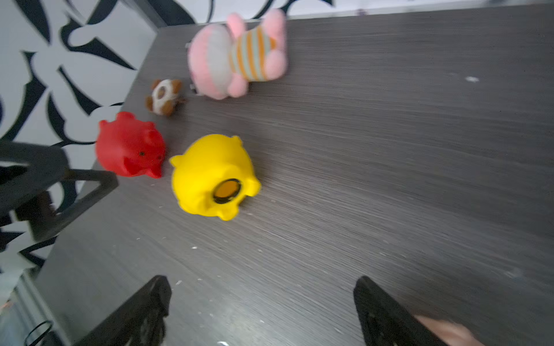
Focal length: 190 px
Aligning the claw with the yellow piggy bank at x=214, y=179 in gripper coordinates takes 6.7cm to the left and 2.2cm down.
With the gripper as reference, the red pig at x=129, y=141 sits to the left.
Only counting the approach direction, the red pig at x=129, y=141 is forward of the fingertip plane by 26.4cm.
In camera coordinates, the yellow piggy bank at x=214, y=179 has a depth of 23.6cm.
